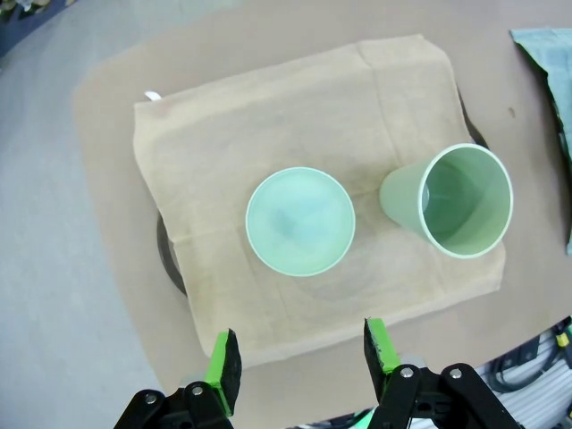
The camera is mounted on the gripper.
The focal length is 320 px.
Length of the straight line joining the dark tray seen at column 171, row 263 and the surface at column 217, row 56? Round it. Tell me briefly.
Around 28 cm, point to point.
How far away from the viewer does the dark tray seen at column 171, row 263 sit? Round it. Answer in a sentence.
The camera is 41 cm from the dark tray seen at column 171, row 263.
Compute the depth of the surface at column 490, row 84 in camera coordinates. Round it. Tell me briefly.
Estimated at 40 cm.
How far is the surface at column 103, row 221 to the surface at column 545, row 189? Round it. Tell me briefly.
70 cm or so.
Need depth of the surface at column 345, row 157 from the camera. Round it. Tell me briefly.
Maybe 40 cm.
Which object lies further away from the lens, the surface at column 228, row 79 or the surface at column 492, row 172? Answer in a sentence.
The surface at column 228, row 79 is further away.
